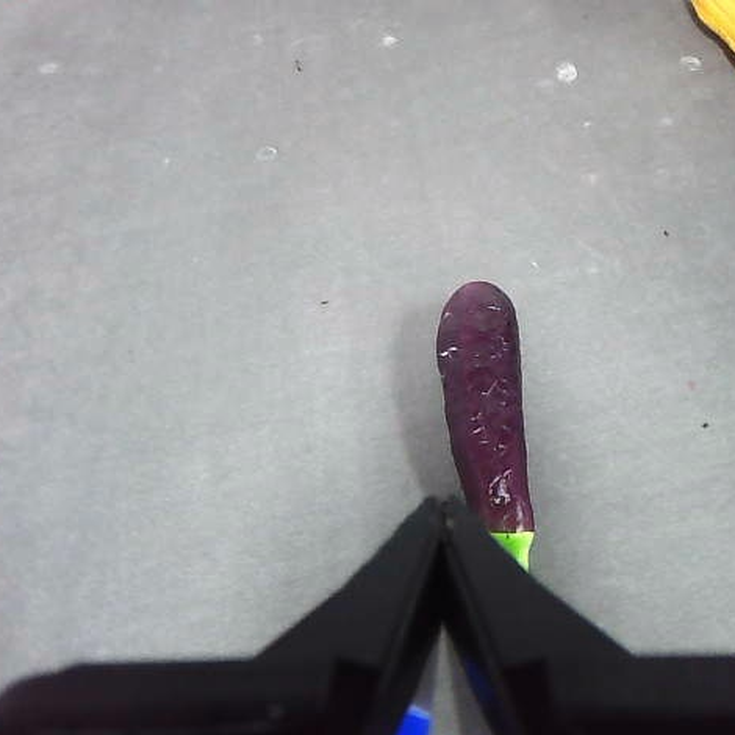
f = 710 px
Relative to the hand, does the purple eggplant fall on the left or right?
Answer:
right
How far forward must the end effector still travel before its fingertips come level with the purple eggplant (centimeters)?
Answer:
20.7
